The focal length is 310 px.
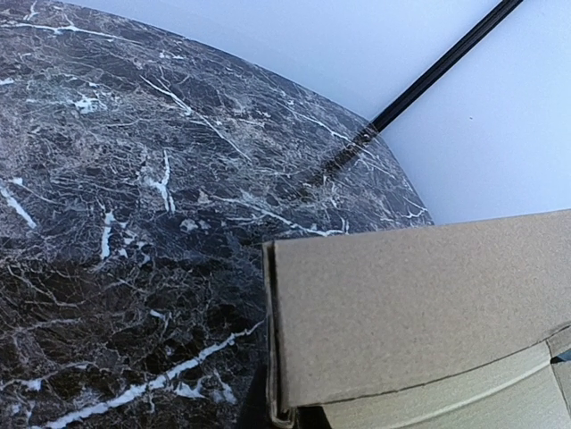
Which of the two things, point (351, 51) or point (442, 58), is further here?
point (442, 58)

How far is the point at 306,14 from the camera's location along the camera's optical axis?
0.50 metres

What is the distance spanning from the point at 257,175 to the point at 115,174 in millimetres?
161

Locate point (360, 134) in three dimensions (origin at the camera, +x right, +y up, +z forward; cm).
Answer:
(19.1, 18.7, 67.3)

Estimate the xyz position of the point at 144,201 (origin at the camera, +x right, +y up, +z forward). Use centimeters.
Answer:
(-10.7, 1.2, 23.1)

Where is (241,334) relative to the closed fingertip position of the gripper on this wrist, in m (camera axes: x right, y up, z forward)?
(-0.030, -0.035, 0.126)

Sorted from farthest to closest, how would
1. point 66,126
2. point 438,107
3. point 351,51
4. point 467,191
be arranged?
1. point 438,107
2. point 467,191
3. point 351,51
4. point 66,126

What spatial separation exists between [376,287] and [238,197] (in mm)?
238

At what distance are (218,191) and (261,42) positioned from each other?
0.40m

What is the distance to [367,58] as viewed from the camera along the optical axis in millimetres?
644

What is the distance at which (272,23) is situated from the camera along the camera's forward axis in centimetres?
50.3

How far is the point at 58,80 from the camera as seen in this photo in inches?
9.13

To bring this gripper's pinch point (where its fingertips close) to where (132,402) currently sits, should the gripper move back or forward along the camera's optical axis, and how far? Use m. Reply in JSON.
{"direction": "forward", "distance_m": 0.051}

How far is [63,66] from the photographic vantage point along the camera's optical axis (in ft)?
0.80

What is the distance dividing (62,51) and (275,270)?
36.0 cm

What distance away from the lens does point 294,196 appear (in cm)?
36.3

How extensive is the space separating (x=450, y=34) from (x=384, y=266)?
0.85 metres

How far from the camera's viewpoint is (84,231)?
18.5cm

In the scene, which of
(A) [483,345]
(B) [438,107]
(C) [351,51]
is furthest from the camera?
(B) [438,107]

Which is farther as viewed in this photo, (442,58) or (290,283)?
(442,58)

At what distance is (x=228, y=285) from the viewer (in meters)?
0.24

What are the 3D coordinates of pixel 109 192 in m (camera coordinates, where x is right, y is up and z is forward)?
(-0.131, 0.018, 0.213)

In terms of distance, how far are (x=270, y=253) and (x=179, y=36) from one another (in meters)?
0.49

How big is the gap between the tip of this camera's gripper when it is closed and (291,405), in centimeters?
3.9

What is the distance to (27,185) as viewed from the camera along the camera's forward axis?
0.555 ft

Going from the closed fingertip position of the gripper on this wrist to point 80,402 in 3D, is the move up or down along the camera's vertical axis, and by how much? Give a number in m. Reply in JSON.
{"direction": "down", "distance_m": 0.050}
